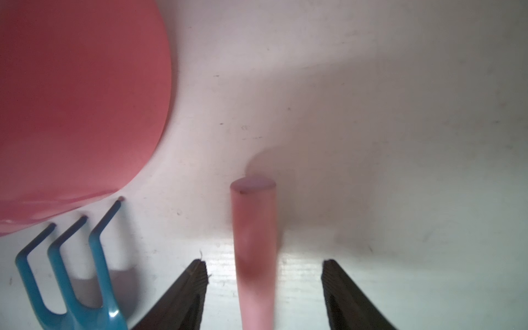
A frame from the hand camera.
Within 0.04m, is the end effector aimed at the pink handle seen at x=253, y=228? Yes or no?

yes

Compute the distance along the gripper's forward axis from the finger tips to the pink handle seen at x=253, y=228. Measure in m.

about 0.007m

